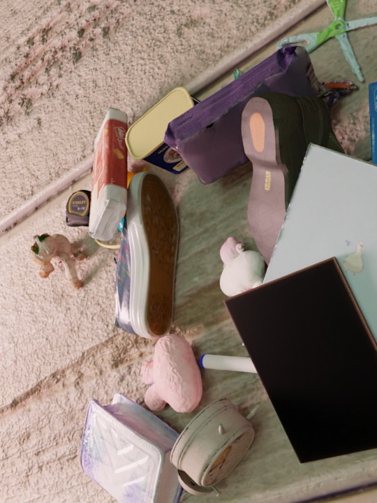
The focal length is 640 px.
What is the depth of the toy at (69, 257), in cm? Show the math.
Endpoints: (31, 256), (87, 256)
Physical size ≈ 8.8 cm
Apparent size = 87 - 31 = 56 px
Distance = focal length × physical size / apparent size = 640 × 8.8 / 56 = 100.6 cm
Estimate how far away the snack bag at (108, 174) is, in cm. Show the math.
Endpoints: (114, 108), (105, 241)
Physical size ≈ 19.6 cm
Apparent size = √((114 - 105)² + (241 - 108)²) = 133 px
Distance = focal length × physical size / apparent size = 640 × 19.6 / 133 = 94.3 cm
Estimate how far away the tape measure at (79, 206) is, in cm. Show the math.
Endpoints: (79, 190), (77, 226)
Physical size ≈ 5.9 cm
Apparent size = √((79 - 77)² + (226 - 190)²) = 36 px
Distance = focal length × physical size / apparent size = 640 × 5.9 / 36 = 104.9 cm
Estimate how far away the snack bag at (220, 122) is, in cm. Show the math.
Endpoints: (180, 156), (313, 67)
Physical size ≈ 19.9 cm
Apparent size = √((313 - 180)² + (156 - 67)²) = 160 px
Distance = focal length × physical size / apparent size = 640 × 19.9 / 160 = 79.6 cm
